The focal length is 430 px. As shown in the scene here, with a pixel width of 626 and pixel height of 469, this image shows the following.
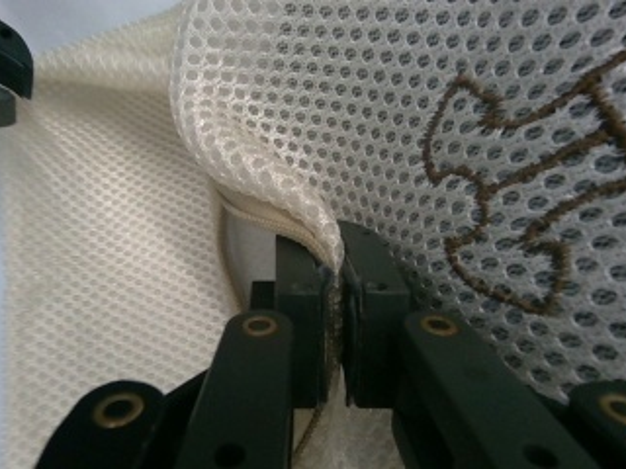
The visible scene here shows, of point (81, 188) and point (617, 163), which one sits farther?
point (81, 188)

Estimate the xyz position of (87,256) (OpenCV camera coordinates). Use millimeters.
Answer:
(-88, 9, 159)

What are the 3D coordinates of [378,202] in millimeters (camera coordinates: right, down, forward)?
(16, -8, 105)

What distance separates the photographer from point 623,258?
69 mm

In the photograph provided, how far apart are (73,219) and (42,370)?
0.058 meters

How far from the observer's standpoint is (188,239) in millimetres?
165

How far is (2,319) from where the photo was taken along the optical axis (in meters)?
0.157

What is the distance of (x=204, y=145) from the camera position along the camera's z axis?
109mm

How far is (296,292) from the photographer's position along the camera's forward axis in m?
0.079

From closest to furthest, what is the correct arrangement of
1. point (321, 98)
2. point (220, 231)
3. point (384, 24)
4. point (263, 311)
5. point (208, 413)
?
point (208, 413), point (263, 311), point (384, 24), point (321, 98), point (220, 231)

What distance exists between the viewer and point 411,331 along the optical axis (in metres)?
0.070

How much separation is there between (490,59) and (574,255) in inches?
1.53

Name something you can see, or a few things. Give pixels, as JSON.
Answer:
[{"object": "mesh bag", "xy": [343, 108]}]

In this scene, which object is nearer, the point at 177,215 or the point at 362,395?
the point at 362,395

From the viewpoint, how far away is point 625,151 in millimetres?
68

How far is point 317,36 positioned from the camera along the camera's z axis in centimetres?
10.7

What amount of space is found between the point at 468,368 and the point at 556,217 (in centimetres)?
3.2

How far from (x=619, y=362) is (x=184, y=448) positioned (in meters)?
0.067
